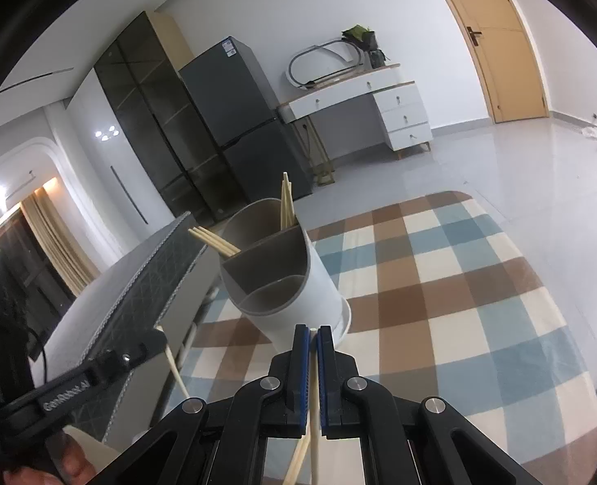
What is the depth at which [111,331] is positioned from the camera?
0.595 m

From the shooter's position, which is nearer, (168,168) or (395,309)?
(395,309)

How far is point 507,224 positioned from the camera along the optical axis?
2.398 ft

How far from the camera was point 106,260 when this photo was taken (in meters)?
2.396

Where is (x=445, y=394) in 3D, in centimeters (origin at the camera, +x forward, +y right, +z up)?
(17.6, 13.9, -14.1)

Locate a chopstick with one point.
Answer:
(315, 425)

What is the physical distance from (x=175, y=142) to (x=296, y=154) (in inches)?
40.95

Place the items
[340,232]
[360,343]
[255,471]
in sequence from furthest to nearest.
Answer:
1. [340,232]
2. [360,343]
3. [255,471]

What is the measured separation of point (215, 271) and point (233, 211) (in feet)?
3.477

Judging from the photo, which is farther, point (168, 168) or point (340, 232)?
point (168, 168)

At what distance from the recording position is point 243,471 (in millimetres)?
35

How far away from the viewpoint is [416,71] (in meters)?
1.645

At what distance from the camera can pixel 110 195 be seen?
2.143 metres

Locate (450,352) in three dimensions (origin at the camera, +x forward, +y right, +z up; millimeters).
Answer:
(209, 158, -112)

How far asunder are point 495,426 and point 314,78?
2.280 m

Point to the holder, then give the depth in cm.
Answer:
(291, 278), 25.2 cm

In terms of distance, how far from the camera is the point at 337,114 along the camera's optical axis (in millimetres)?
1994

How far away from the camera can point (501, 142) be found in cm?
133.2

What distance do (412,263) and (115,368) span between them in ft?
1.210
